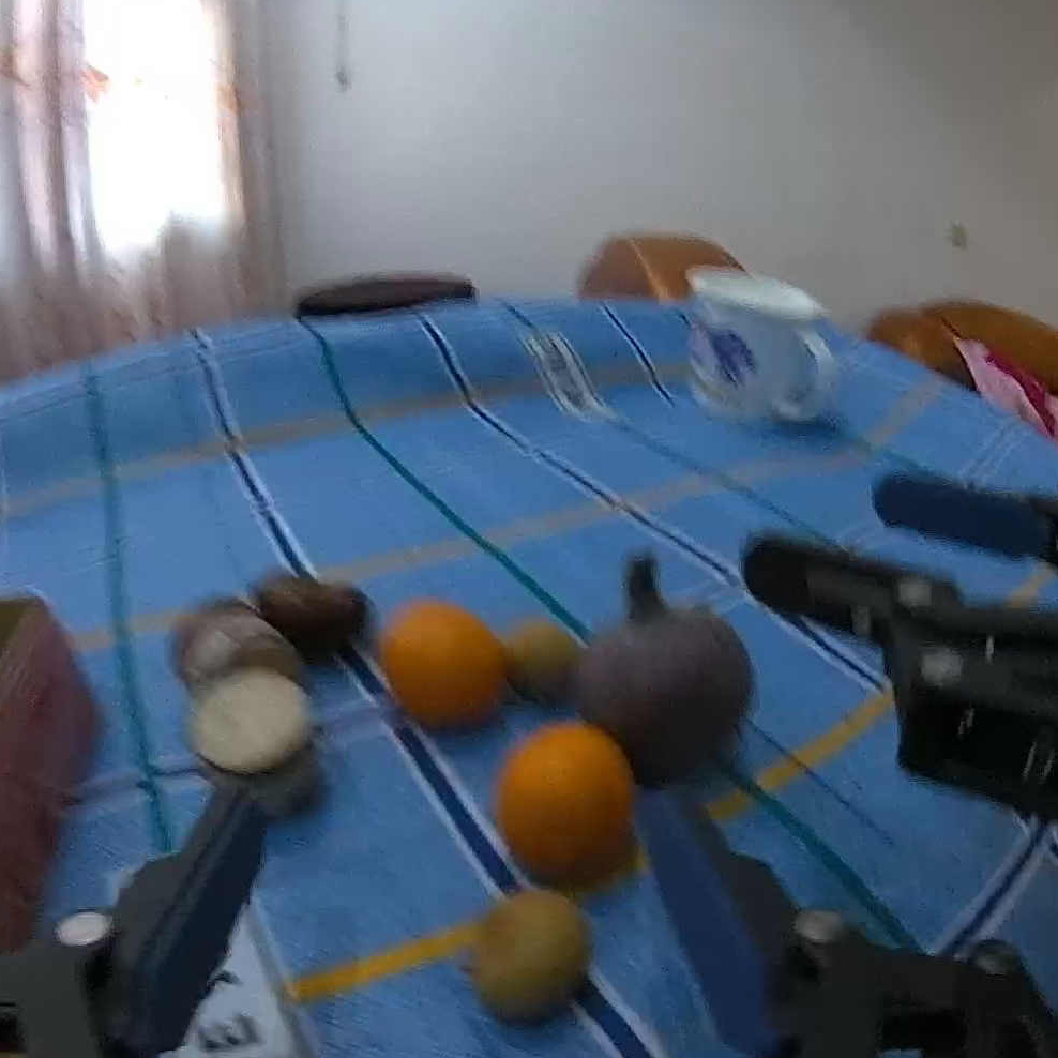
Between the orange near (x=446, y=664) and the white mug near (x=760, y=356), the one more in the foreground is the orange.
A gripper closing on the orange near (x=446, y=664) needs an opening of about 4 cm.
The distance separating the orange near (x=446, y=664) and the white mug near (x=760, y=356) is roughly 35 cm.
